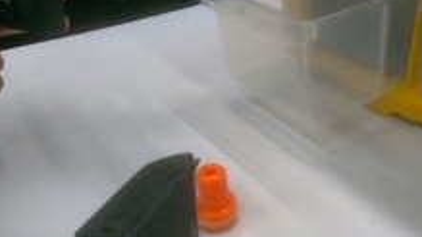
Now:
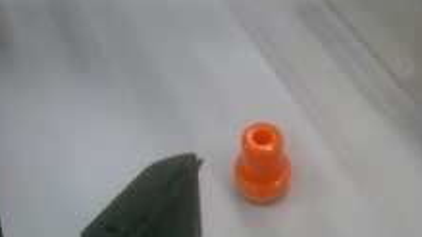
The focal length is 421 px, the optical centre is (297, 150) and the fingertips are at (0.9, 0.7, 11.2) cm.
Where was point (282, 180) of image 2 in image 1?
[231, 209]
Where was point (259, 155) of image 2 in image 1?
[210, 185]
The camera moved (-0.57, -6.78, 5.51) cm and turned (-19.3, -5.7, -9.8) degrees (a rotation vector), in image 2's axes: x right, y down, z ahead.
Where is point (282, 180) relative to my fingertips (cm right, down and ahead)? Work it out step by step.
In image 1: (231, 209)
Lens distortion: small
Corrected for the turn = (231, 209) rotated by (19.3, 5.7, 9.8) degrees = (276, 58)
Shift in y = 58 − 180 = -122 px
Pixels from centre = 58 − 150 = -92 px
Depth = (focal length × move down − pixels from centre × move ahead) ÷ shift = (421 × (-6.78) − (-92) × 5.51) ÷ (-122) = (-2854.38 − (-506.92)) ÷ (-122) = -2347.46 ÷ (-122) = 19.2 cm
Right of the camera = (x − centre x) × depth ÷ focal length = (282 − 297) × 19.2 ÷ 421 = -0.7 cm
Down from the camera = (y − centre y) × depth ÷ focal length = (180 − 150) × 19.2 ÷ 421 = 1.4 cm
Offset = (right, down, depth) − fingertips = (-0.7, 1.4, 19.2) − (0.9, 0.7, 11.2) = (-1.6, 0.7, 8.0) cm
Between the fingers? no
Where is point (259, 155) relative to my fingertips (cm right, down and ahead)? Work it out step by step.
In image 1: (210, 185)
Lens distortion: small
Corrected for the turn = (210, 185) rotated by (19.3, 5.7, 9.8) degrees = (259, 30)
Shift in y = 30 − 155 = -125 px
Pixels from centre = 30 − 150 = -120 px
Depth = (focal length × move down − pixels from centre × move ahead) ÷ shift = (421 × (-6.78) − (-120) × 5.51) ÷ (-125) = (-2854.38 − (-661.2)) ÷ (-125) = -2193.18 ÷ (-125) = 17.5 cm
Right of the camera = (x − centre x) × depth ÷ focal length = (259 − 297) × 17.5 ÷ 421 = -1.6 cm
Down from the camera = (y − centre y) × depth ÷ focal length = (155 − 150) × 17.5 ÷ 421 = 0.2 cm
Offset = (right, down, depth) − fingertips = (-1.6, 0.2, 17.5) − (0.9, 0.7, 11.2) = (-2.5, -0.5, 6.3) cm
Between the fingers? no
